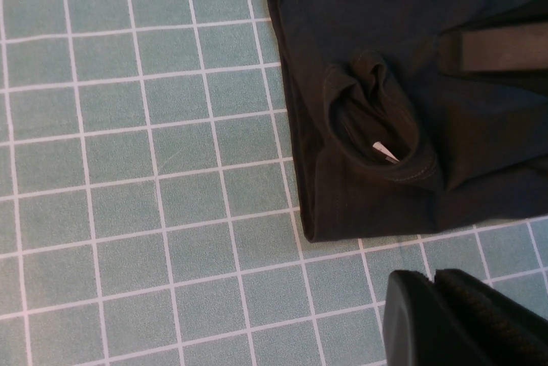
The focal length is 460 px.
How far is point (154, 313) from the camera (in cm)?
31.8
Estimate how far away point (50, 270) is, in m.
0.315
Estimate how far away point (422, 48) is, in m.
0.388
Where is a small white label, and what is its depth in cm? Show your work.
Pixel: (384, 152)
Opposite edges: (374, 143), (395, 163)
Size in pixels = sqrt((395 - 374)^2 + (163 - 143)^2) = 29 px
Physical size ≈ 2.2 cm
Distance from the camera = focal length * physical size / size in pixels = 460 * 2.2 / 29 = 34.9 cm
